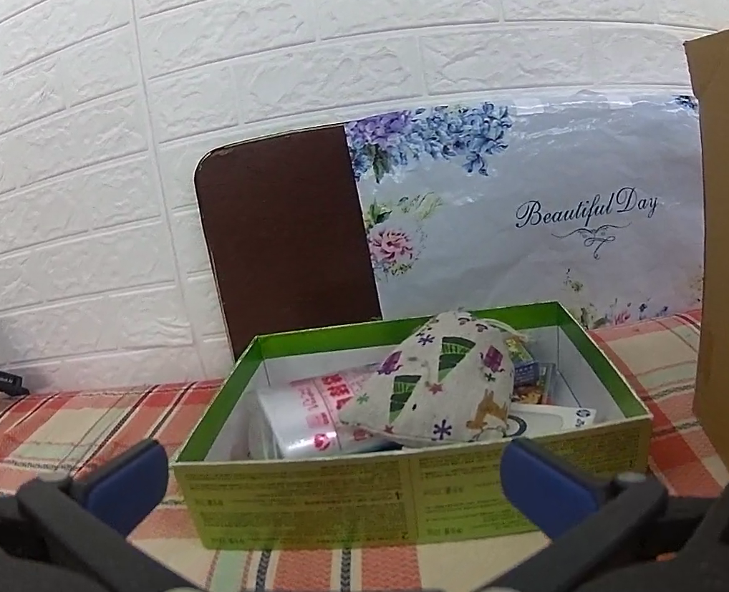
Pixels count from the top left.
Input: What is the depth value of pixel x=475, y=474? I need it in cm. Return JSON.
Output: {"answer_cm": 27.2}
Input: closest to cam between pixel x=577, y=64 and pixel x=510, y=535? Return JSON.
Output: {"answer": "pixel x=510, y=535"}
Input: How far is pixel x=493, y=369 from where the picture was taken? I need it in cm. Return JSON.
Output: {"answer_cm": 34.7}
